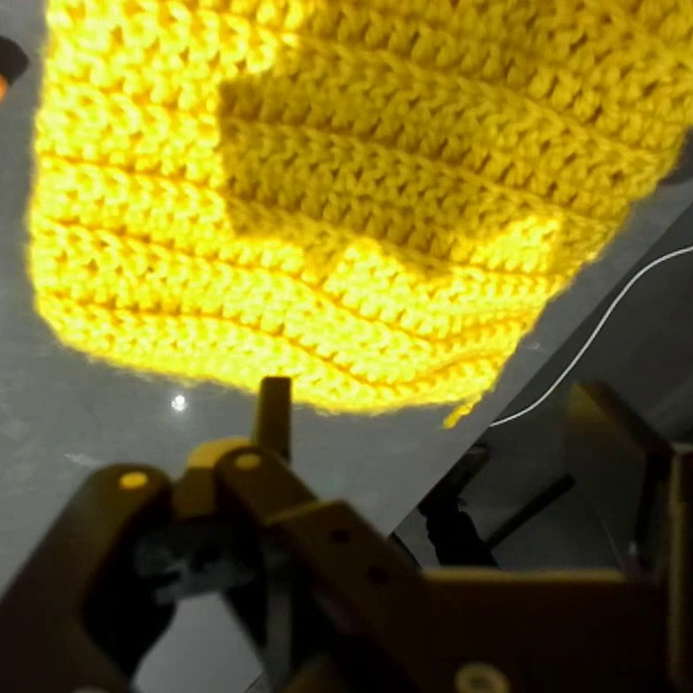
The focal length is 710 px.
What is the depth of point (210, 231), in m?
0.20
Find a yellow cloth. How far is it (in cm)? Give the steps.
Location: (343, 174)
Endpoints: (31, 205), (628, 205)
Size in pixels = 628 - 31 = 597 px
True size ≈ 16.3 cm
Depth = focal length × true size / size in pixels = 710 × 16.3 / 597 = 19.4 cm
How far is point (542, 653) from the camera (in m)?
0.08
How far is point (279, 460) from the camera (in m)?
0.12
